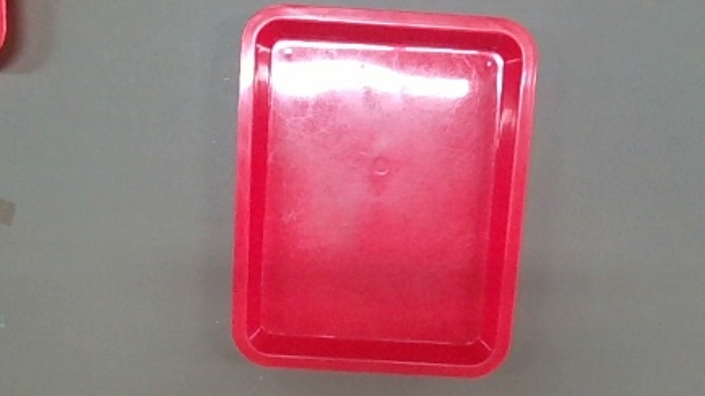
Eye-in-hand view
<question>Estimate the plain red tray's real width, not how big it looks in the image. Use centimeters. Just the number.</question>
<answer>26.3</answer>
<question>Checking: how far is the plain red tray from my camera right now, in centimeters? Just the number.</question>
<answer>60.4</answer>
